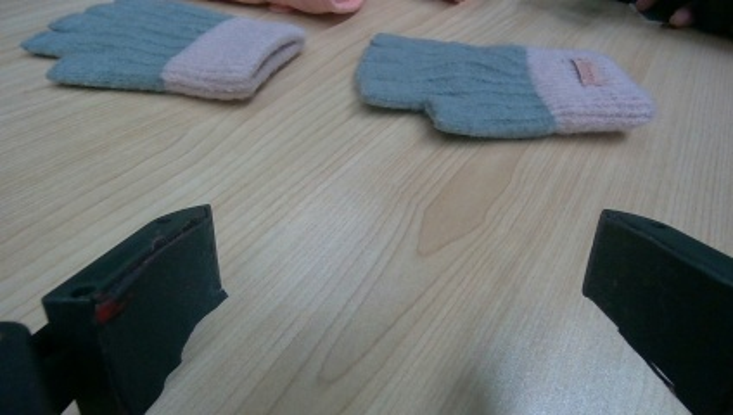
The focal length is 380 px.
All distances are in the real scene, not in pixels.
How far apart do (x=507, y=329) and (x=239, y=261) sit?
0.320ft

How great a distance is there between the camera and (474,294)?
135mm

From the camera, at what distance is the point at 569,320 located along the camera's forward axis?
130 mm

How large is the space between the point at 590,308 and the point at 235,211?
0.140m

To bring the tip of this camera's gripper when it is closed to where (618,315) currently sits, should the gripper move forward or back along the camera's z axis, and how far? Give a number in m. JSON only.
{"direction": "back", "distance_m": 0.032}

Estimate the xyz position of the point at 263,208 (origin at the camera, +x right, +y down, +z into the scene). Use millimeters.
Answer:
(-43, 0, 157)

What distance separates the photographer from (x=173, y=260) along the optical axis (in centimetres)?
7.2

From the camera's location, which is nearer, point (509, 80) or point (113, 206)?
point (113, 206)

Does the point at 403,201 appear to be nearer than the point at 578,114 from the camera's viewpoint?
Yes

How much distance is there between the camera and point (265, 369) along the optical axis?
113 millimetres

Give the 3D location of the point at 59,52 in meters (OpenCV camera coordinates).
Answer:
(-0.185, -0.093, 0.224)

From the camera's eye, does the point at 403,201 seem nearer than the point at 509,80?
Yes

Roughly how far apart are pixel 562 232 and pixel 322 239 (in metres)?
0.100

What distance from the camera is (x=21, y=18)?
0.263 meters

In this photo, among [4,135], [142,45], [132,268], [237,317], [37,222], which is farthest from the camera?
[142,45]

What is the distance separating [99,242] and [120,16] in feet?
0.624

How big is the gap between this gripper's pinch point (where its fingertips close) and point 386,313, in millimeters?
32

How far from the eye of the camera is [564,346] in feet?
0.405

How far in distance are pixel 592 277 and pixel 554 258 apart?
0.063 meters

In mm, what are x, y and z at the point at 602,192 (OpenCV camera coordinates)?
(110, -7, 174)

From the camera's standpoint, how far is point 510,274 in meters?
0.141

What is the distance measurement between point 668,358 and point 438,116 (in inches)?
5.57

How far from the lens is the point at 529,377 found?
116 millimetres

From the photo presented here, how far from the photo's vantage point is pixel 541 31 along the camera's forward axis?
0.968 feet

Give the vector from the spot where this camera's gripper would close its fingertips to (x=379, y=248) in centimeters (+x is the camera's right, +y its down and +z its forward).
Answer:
(-0.5, 0.8, 3.3)

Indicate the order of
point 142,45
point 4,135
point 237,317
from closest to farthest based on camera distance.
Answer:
point 237,317, point 4,135, point 142,45

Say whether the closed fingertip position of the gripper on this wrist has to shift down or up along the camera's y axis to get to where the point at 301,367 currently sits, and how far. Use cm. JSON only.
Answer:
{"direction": "down", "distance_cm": 4.1}
